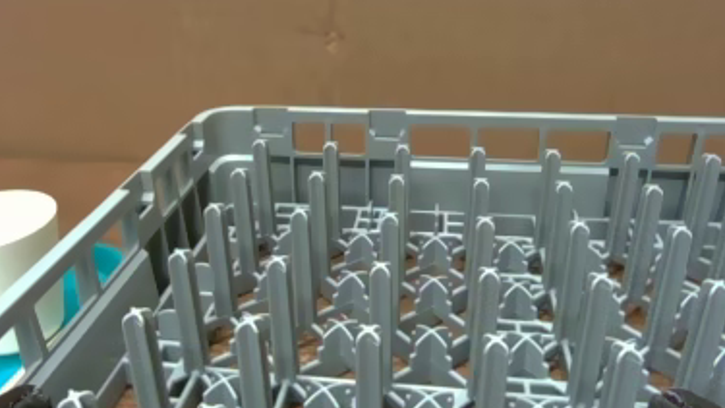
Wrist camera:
I need to know which is nearer the camera, the surface at <544, 244> or the surface at <126, 271>.
Answer: The surface at <126, 271>.
is the surface at <445, 161> more distant from the lens than the surface at <318, 349>
Answer yes or no.
Answer: Yes.
Let me know the depth of the surface at <310, 306>. Give it in centimeters. No need to be exact. Don't use digits.
Answer: Forty centimetres.
In this picture, how far from the camera is the surface at <207, 263> in centimeters? No need to be exact. Don't use digits.
Answer: Forty-three centimetres.
How far off is the surface at <18, 312> from whoever took this picture in centimeters? No need to be exact. Don't use digits.
Answer: Twenty-eight centimetres.
The surface at <544, 244> from the surface at <18, 312>, distance in centimeters? No need to be exact. Don't use digits.
Answer: Thirty-five centimetres.
